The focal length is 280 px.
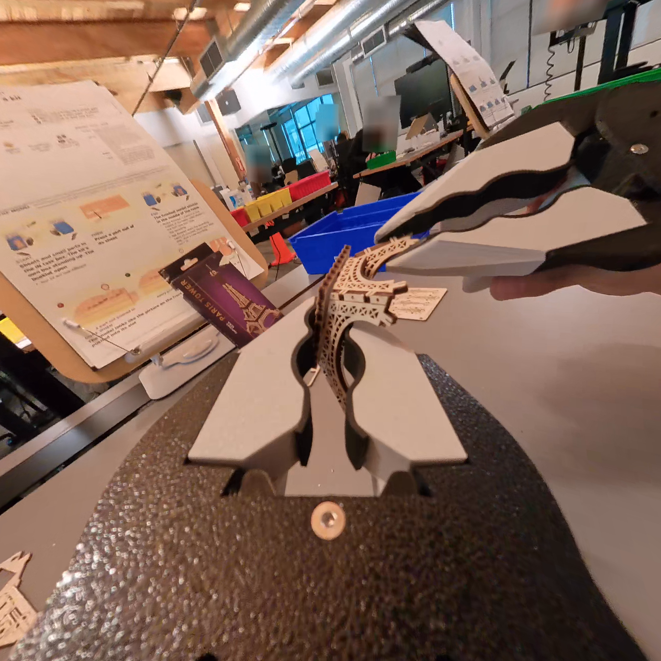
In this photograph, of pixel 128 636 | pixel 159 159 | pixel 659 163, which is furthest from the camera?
pixel 159 159

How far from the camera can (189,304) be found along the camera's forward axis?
42.0cm

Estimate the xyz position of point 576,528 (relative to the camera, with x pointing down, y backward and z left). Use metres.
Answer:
(0.122, -0.171, -0.152)

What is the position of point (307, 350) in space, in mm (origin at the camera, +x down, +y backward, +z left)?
(7, -102, 8)

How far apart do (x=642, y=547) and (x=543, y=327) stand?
0.214 m

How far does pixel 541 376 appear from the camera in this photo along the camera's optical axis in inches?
10.48

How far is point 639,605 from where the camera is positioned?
0.141 meters

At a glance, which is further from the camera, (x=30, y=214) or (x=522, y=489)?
(x=30, y=214)

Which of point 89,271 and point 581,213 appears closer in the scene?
point 581,213

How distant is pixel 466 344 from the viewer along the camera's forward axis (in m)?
0.334

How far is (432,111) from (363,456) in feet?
16.953

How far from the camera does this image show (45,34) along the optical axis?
11.720ft

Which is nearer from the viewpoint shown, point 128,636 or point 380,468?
point 128,636

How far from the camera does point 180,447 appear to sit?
0.218ft

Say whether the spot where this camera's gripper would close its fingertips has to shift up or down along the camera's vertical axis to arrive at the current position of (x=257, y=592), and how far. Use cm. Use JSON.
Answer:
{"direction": "down", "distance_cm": 5.4}

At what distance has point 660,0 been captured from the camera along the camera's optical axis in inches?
136.35

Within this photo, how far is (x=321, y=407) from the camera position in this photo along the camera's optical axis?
1.072 feet

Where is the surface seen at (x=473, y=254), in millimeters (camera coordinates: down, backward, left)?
(-33, -121, -62)

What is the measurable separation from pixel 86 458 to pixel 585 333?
64.8 cm

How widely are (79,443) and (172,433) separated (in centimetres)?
53.1

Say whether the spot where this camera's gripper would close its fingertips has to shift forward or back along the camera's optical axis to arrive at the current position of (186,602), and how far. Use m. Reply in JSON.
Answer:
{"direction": "back", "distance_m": 0.112}

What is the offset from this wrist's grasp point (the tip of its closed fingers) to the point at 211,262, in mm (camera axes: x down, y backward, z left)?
(-94, -288, 189)

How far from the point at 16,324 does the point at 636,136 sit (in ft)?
1.876

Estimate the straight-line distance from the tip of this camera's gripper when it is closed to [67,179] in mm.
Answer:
508

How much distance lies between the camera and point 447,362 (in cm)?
32.1

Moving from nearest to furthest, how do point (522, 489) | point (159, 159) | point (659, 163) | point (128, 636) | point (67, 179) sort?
1. point (128, 636)
2. point (522, 489)
3. point (659, 163)
4. point (67, 179)
5. point (159, 159)

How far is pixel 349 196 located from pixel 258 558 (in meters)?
4.455
